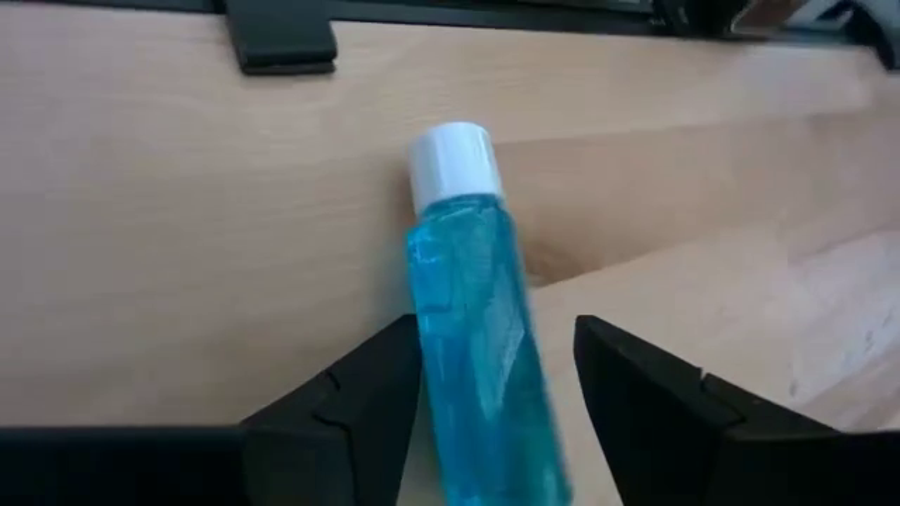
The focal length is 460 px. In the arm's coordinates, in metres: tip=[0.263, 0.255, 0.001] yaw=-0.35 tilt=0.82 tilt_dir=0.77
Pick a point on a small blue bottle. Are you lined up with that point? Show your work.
Small blue bottle: pixel (495, 429)
Spot straight below the gripper: (496, 333)
Gap right in the picture ≈ -0.007 m
Gap up in the picture ≈ -0.021 m
Picture right, in the arm's axes = (cos(yaw), sin(yaw)) = (cos(-0.35), sin(-0.35)) = (0.939, -0.343)
Picture up, in the arm's axes = (-sin(yaw), cos(yaw)) = (0.343, 0.939)
Move = gap right × picture right + gap up × picture up = -0.007 × (0.939, -0.343) + (-0.021) × (0.343, 0.939) = (-0.014, -0.017) m
New position = tip + move = (0.263, 0.255) + (-0.014, -0.017) = (0.249, 0.238) m
Distance to move = √((-0.014)² + (-0.017)²) = 0.022 m
Lined up (within 0.02 m)? 0.022 ≥ 0.02, so no
